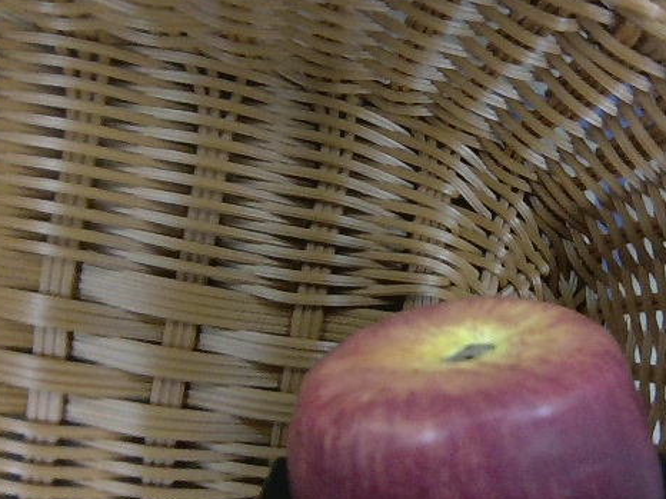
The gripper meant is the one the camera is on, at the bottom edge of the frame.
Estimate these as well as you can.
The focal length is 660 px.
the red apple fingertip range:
0.049 m.
